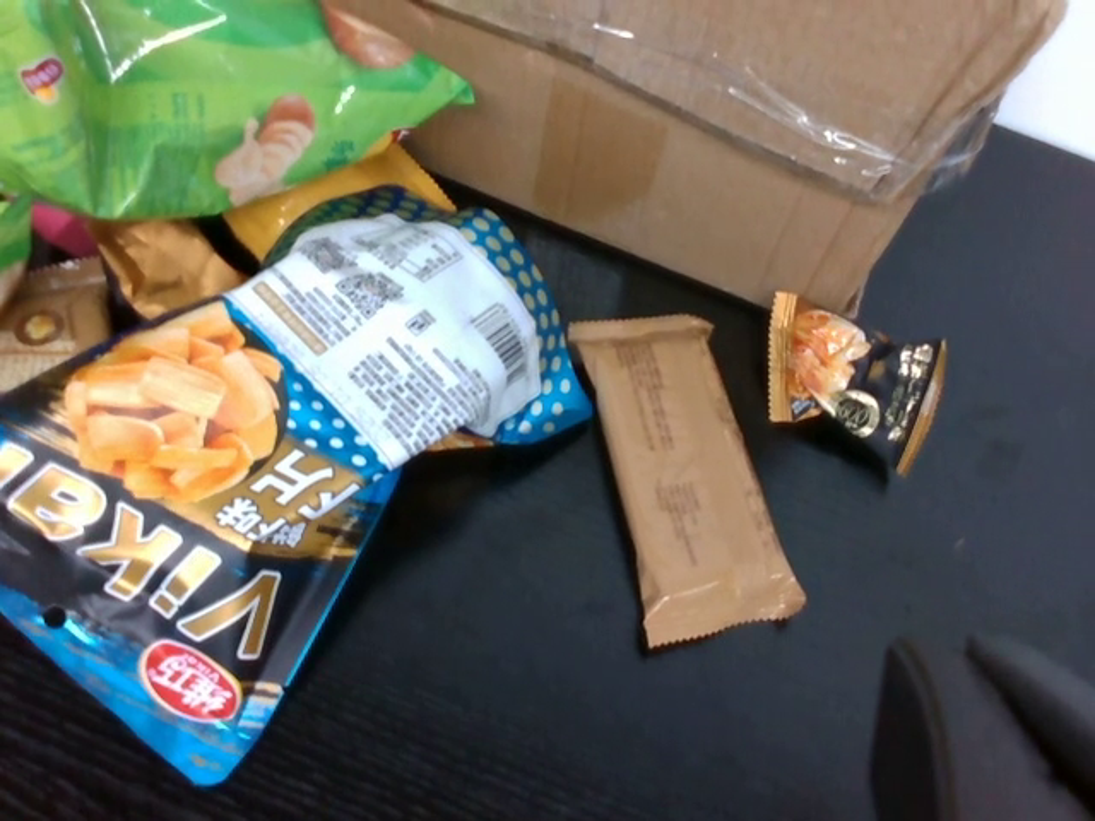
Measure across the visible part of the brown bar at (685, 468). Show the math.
Physical size: about 5.6 cm
Opposite edges: (618, 486), (747, 453)
Size in pixels = sqrt((747 - 618)^2 + (486 - 453)^2) = 133 px
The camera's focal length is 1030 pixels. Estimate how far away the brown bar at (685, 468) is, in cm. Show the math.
Distance from the camera = focal length * physical size / size in pixels = 1030 * 5.6 / 133 = 43.4 cm
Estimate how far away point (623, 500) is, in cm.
41.0
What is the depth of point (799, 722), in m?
0.381
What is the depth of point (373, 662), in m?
0.374
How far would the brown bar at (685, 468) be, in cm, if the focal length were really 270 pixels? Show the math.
Distance from the camera = focal length * physical size / size in pixels = 270 * 5.6 / 133 = 11.4 cm
